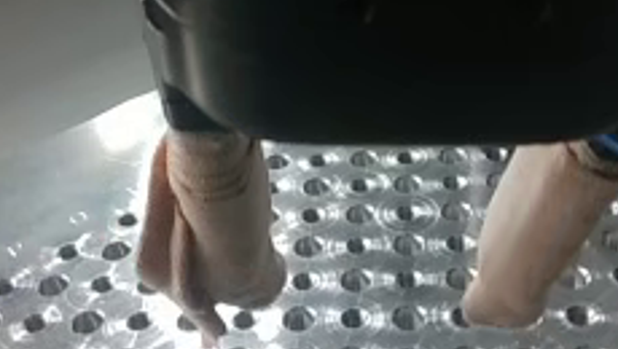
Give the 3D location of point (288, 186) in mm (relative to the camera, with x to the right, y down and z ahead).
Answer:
(-6, 4, 258)

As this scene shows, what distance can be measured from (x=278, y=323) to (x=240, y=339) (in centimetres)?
1.1

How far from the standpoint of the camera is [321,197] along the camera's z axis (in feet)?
0.826

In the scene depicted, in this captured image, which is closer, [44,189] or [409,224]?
[409,224]

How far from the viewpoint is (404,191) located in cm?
24.9

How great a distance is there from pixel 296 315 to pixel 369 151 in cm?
7.4

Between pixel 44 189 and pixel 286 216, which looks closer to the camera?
pixel 286 216

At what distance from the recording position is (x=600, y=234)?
22.3 cm

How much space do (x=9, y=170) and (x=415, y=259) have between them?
0.145m

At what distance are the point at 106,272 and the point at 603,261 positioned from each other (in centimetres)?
13.8

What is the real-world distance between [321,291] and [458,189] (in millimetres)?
58

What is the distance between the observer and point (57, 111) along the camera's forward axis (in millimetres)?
1756

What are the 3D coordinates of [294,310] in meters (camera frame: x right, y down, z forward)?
(-0.004, 0.036, 0.214)

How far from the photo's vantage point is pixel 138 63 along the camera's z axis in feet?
6.250

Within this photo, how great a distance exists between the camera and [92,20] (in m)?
2.106

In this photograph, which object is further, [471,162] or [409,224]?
[471,162]

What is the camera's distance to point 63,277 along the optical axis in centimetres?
23.3

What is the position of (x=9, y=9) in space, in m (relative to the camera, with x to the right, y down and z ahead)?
(-0.785, -0.431, 2.206)

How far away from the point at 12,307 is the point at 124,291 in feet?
0.101

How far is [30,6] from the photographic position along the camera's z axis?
2.213 m

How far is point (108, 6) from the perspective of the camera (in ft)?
7.113
